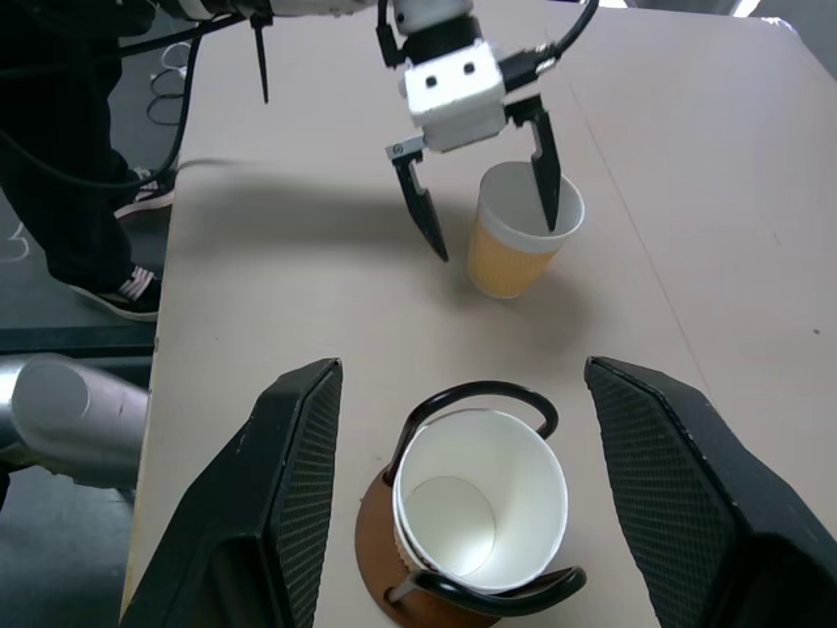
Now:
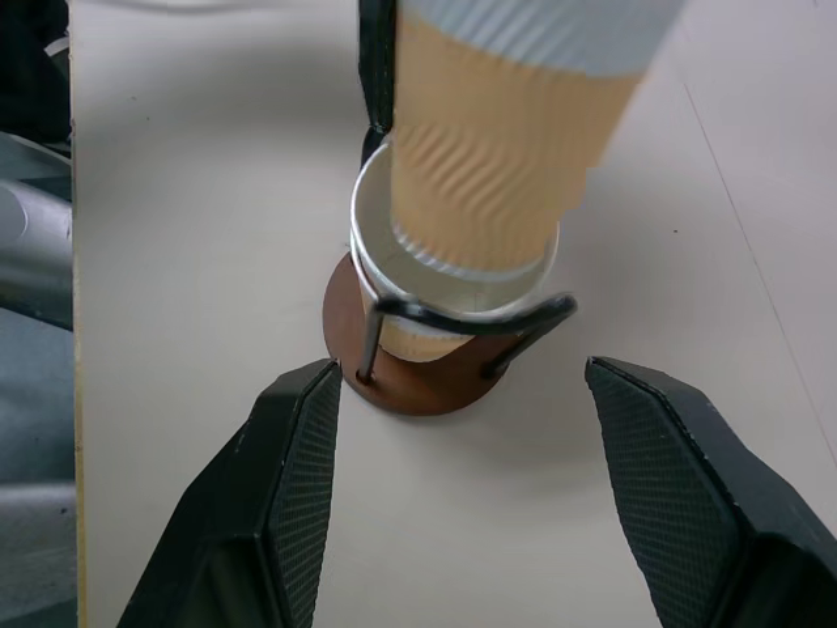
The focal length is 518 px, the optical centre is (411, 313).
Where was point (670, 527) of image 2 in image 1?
on the gripper
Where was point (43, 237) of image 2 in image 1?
[99, 416]
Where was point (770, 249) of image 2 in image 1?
hidden
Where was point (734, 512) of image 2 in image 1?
on the gripper
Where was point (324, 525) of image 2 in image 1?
on the gripper
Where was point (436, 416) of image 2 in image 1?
out of view
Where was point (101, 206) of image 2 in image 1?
[170, 420]
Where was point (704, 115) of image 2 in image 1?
[697, 344]
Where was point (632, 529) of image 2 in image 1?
on the gripper
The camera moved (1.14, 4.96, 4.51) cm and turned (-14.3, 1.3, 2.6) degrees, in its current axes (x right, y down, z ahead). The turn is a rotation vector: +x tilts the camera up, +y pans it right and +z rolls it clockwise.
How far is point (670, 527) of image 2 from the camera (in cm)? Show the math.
In image 1: it moves with the camera, so can't triangulate
Estimated depth: about 7.2 cm
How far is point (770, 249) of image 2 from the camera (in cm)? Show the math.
In image 1: hidden, so can't triangulate
Estimated depth: about 32.8 cm
